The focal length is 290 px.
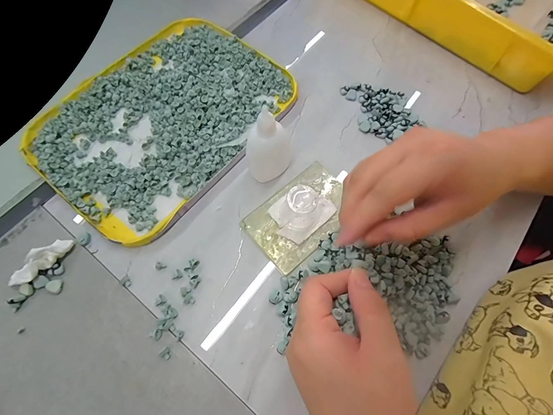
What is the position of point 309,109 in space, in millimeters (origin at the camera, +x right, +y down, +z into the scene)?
(39, -116, 339)

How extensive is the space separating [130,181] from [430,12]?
0.406 metres

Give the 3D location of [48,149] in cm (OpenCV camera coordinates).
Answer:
(-24.2, -6.2, 30.4)

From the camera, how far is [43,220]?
0.939 feet

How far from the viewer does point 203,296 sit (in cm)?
25.8

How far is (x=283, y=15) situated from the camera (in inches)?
15.70

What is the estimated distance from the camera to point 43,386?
0.756 ft

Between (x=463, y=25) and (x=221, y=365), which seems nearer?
(x=221, y=365)

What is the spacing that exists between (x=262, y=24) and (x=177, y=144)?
0.228 metres

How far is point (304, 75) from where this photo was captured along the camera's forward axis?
35.5cm

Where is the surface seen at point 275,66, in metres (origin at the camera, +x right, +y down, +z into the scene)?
(-0.001, -0.174, 0.352)

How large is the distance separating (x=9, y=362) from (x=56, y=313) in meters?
0.049

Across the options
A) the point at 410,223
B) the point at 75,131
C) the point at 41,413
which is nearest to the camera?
the point at 410,223

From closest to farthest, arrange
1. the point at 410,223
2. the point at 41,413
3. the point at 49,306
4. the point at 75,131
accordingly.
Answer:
the point at 410,223, the point at 41,413, the point at 49,306, the point at 75,131

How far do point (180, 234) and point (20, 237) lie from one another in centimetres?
15.5

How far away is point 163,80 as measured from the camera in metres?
0.341

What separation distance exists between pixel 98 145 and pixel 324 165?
251 millimetres

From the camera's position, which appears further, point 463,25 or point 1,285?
point 463,25

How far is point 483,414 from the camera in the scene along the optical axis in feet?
0.586

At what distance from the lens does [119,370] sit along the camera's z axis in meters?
0.234

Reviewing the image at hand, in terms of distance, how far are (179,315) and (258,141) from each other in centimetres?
16.9

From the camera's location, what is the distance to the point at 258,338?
0.244 metres

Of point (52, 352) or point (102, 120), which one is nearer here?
point (52, 352)
